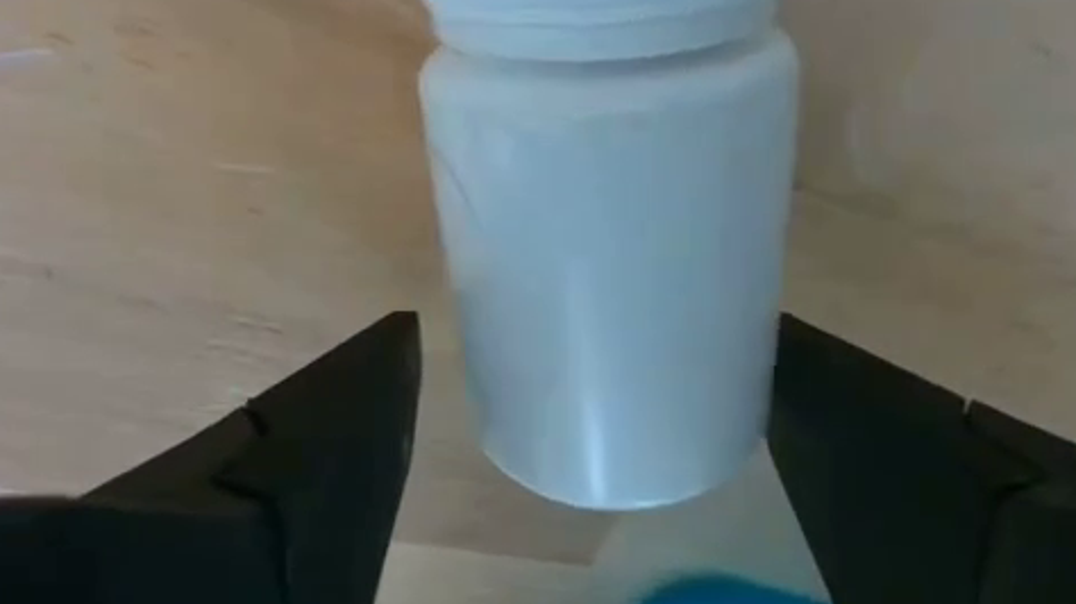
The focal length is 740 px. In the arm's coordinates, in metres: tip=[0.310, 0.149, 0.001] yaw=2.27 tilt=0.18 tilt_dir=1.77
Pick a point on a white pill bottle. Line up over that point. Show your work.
White pill bottle: at (611, 69)
Where the gripper would land: (604, 349)
Gap right in the image ≈ -0.007 m
Gap up in the image ≈ 0.048 m
Image right, in the arm's axes = (cos(yaw), sin(yaw)) = (cos(2.27), sin(2.27)) = (-0.644, 0.765)
Image up, in the arm's axes = (-sin(yaw), cos(yaw)) = (-0.765, -0.644)
Move = gap right × image right + gap up × image up = -0.007 × (-0.644, 0.765) + 0.048 × (-0.765, -0.644) = (-0.032, -0.036) m
New position = tip + move = (0.310, 0.149) + (-0.032, -0.036) = (0.278, 0.113) m
Distance to move = √((-0.032)² + (-0.036)²) = 0.048 m
Lined up before moving (within 0.02 m)? 0.048 ≥ 0.02, so no
